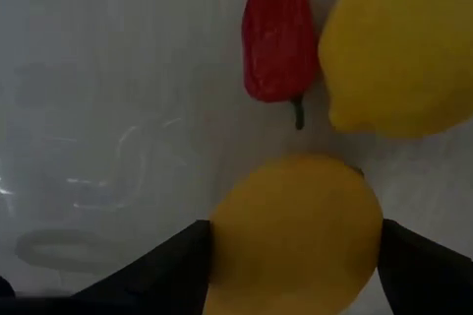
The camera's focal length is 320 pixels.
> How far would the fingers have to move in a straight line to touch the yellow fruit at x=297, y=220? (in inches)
Around 0.6 in
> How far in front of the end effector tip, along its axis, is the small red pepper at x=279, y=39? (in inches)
Around 0.6 in
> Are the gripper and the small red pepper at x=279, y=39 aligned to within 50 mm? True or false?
False
